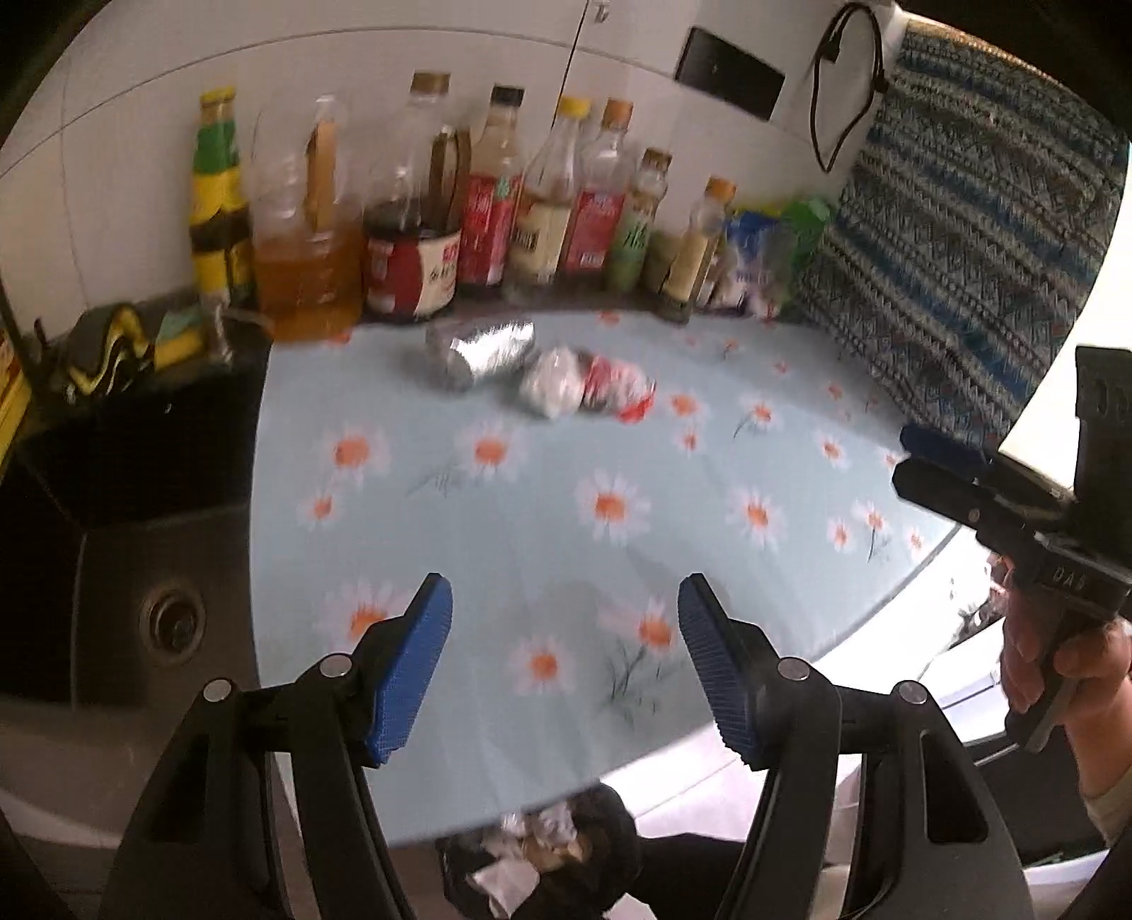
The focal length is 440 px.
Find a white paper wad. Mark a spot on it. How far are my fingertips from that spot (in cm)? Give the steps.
Where the fingertips would meet: pixel (567, 587), depth ≈ 13.1 cm
White paper wad: pixel (555, 381), depth ≈ 34.1 cm
Ahead = object depth − fingertip depth = 34.1 − 13.1 = 21.0 cm
Right of the fingertips ≈ -1.0 cm
Down from the fingertips ≈ -10.7 cm
Distance = √(ahead² + right² + down²) = √(21.0² + (-1.0)² + (-10.7)²) = 23.6 cm
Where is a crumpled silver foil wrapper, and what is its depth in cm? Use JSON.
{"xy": [480, 349], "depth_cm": 33.4}
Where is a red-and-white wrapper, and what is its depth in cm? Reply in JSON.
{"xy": [619, 388], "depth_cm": 35.7}
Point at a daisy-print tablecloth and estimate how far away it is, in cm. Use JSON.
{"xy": [537, 509], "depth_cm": 30.3}
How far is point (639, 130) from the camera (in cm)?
41.0
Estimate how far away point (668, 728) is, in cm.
22.2
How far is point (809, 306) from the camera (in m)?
0.723
